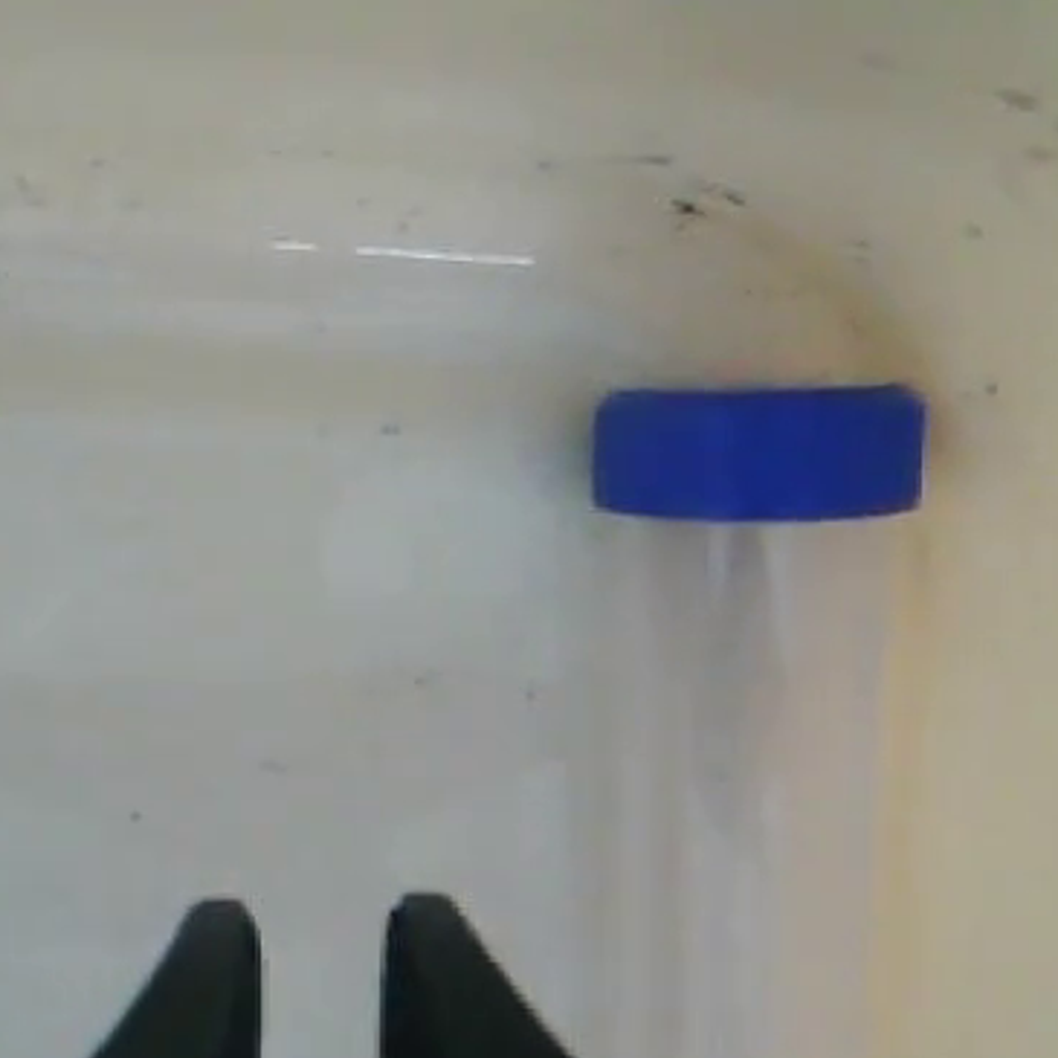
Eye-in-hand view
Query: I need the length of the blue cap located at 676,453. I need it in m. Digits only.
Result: 0.034
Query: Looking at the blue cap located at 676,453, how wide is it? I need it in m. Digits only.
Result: 0.013
